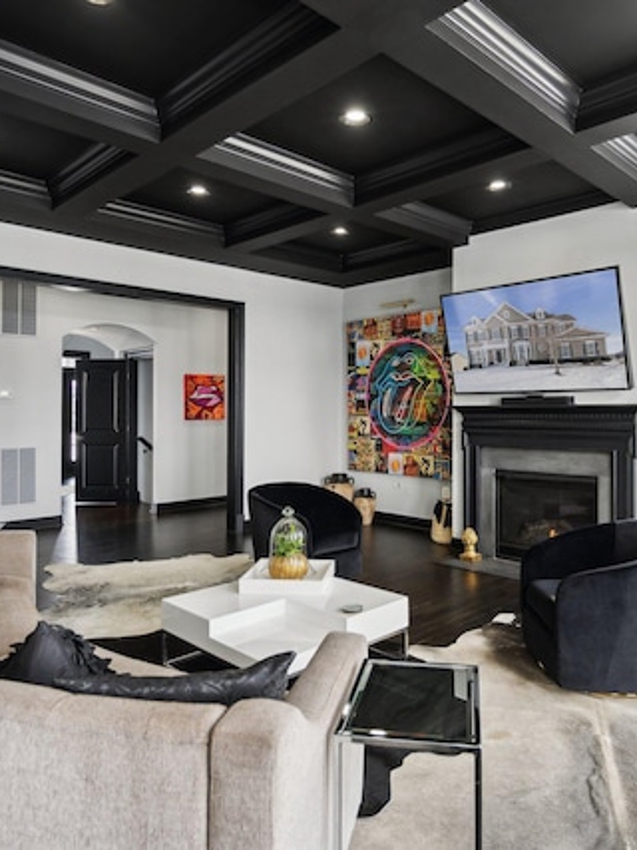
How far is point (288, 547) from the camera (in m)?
3.297
